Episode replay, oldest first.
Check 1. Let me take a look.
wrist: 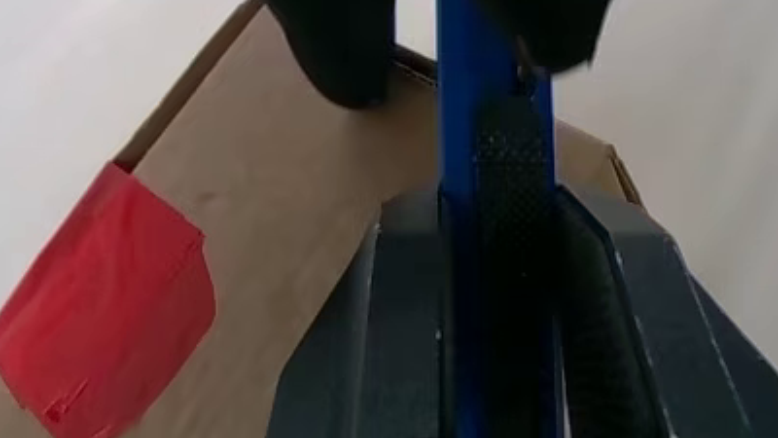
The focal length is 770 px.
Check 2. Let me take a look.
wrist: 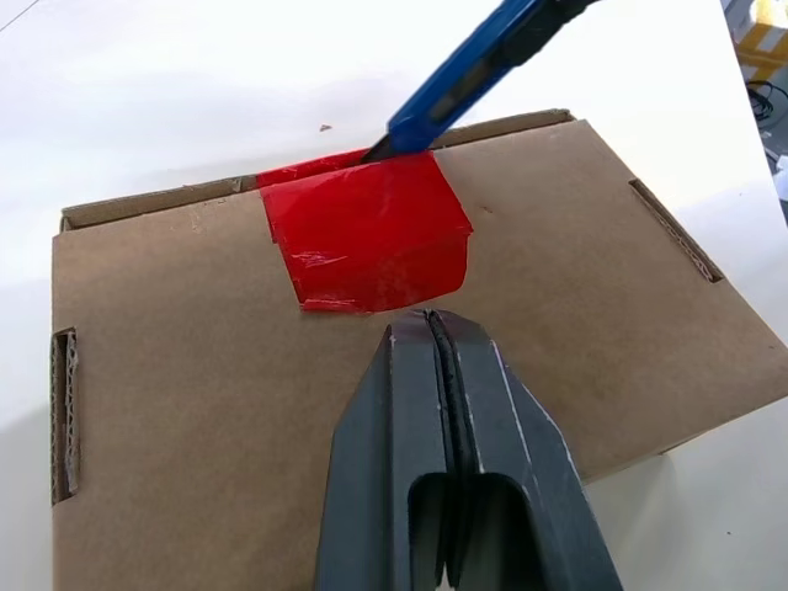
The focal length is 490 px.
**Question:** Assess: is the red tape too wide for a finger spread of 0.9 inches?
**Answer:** Yes

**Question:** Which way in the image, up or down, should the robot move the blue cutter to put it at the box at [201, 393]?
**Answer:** Down

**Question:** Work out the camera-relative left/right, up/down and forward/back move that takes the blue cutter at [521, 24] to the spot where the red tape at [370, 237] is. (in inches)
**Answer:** 1.3 inches left; 1.7 inches down; 0.7 inches forward

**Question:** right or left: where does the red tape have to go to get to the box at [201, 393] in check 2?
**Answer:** Left

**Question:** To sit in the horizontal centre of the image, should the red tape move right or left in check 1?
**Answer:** Right

